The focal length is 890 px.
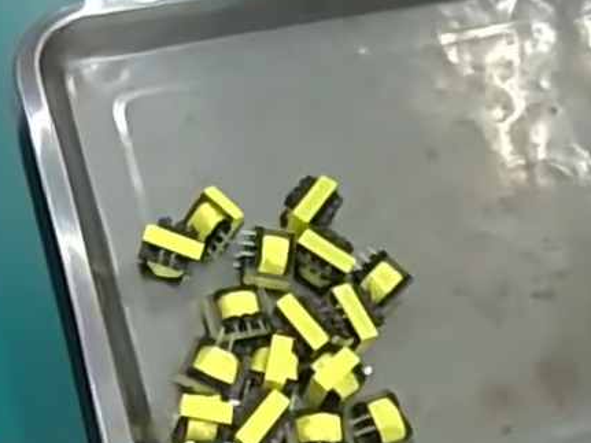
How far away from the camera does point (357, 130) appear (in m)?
0.419

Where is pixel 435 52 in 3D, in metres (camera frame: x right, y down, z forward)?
(0.067, -0.082, 0.453)

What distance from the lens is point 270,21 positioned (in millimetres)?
434

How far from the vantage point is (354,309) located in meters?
0.354

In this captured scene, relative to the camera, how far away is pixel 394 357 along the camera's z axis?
364 millimetres

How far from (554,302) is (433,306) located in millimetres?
54

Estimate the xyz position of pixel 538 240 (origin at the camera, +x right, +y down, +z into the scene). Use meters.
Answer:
(0.106, 0.009, 0.412)

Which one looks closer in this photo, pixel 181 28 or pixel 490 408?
pixel 490 408

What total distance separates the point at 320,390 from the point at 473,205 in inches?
5.08

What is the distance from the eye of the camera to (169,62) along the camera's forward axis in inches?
16.45

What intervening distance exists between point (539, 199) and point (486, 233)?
0.112ft

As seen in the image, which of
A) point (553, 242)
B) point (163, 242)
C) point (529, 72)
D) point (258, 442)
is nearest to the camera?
point (258, 442)

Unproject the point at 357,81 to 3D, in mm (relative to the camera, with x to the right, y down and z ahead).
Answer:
(28, -67, 434)

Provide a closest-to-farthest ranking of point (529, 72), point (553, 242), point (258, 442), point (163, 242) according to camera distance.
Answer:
point (258, 442) < point (163, 242) < point (553, 242) < point (529, 72)

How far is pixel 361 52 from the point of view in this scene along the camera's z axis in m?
0.445

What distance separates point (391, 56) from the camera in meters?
0.446

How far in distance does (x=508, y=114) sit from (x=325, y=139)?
9.3 centimetres

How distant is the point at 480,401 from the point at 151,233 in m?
0.147

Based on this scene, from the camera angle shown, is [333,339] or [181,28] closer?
[333,339]

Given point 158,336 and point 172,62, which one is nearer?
point 158,336

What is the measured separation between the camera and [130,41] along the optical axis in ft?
1.350

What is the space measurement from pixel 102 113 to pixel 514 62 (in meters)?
0.205

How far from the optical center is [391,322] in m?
0.371
